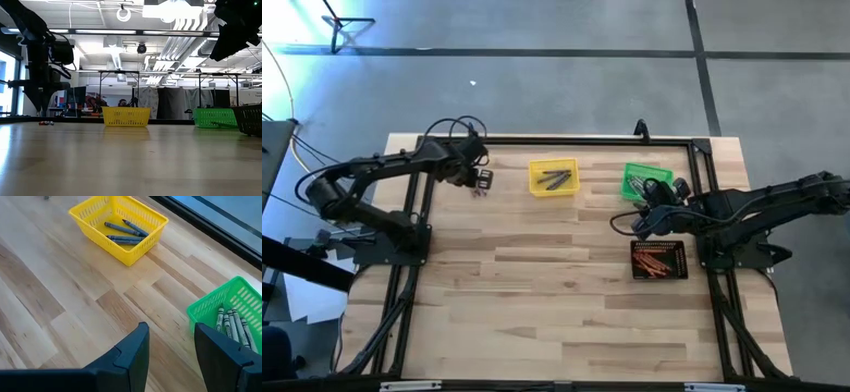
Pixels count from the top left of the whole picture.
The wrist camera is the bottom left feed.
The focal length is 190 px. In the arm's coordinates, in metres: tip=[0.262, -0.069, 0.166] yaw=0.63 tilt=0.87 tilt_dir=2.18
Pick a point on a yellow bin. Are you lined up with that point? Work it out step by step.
Yellow bin: pixel (120, 227)
Spot straight below the gripper: (161, 373)
Gap right in the image ≈ -0.086 m
Gap up in the image ≈ 0.286 m
Image right, in the arm's axes = (cos(yaw), sin(yaw)) = (cos(0.63), sin(0.63)) = (0.808, 0.589)
Image up, in the arm's axes = (-sin(yaw), cos(yaw)) = (-0.589, 0.808)
Move = gap right * image right + gap up * image up = -0.086 * (0.808, 0.589) + 0.286 * (-0.589, 0.808) = (-0.238, 0.180) m
Target = tip + move = (0.262, -0.069) + (-0.238, 0.180) = (0.024, 0.111) m
Distance to move = sqrt((-0.238)^2 + 0.180^2) = 0.298 m
Lined up (within 0.02 m)? 0.298 >= 0.02, so no
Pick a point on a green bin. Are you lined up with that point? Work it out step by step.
Green bin: pixel (256, 324)
Spot straight below the gripper: (161, 373)
Gap right in the image ≈ 0.153 m
Gap up in the image ≈ 0.074 m
Image right, in the arm's axes = (cos(yaw), sin(yaw)) = (cos(0.63), sin(0.63)) = (0.808, 0.589)
Image up, in the arm's axes = (-sin(yaw), cos(yaw)) = (-0.589, 0.808)
Move = gap right * image right + gap up * image up = 0.153 * (0.808, 0.589) + 0.074 * (-0.589, 0.808) = (0.080, 0.150) m
Target = tip + move = (0.262, -0.069) + (0.080, 0.150) = (0.342, 0.081) m
Distance to move = sqrt(0.080^2 + 0.150^2) = 0.170 m
Lined up (within 0.02 m)? 0.170 >= 0.02, so no
